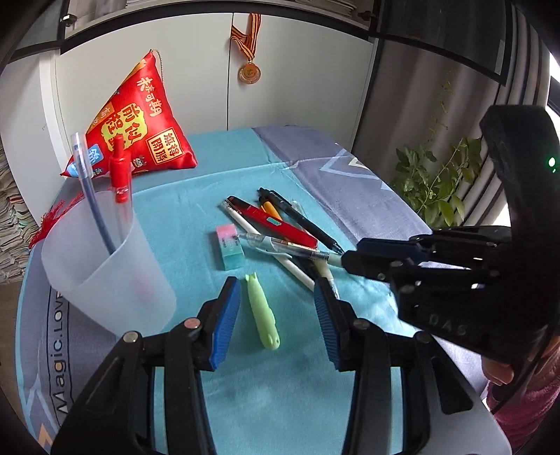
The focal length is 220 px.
Question: Which sits closer to the camera, point x=193, y=54 or the eraser @ x=229, y=247, in this frame?
1. point x=193, y=54
2. the eraser @ x=229, y=247
Answer: 2. the eraser @ x=229, y=247

Question: Which sits closer to the camera, the green pen @ x=263, y=312 or the cup @ x=105, y=277, in this frame?
1. the cup
2. the green pen
Answer: 1. the cup

Question: Which sits closer to the camera, point x=145, y=275 or point x=215, y=152, in this frame?
1. point x=145, y=275
2. point x=215, y=152
Answer: 1. point x=145, y=275

Question: Which sits closer to the camera, point x=386, y=134 or point x=453, y=250, in this frame?
1. point x=453, y=250
2. point x=386, y=134
Answer: 1. point x=453, y=250

Question: Which sits closer to the camera, point x=192, y=169 or point x=394, y=155, in this frame?
1. point x=394, y=155
2. point x=192, y=169
Answer: 2. point x=192, y=169

Question: I need the actual distance from the cup @ x=105, y=277 to the eraser @ x=229, y=247, not the on-screen one.
1. 9 cm
2. 12 cm
3. 4 cm
4. 6 cm
Answer: 2. 12 cm

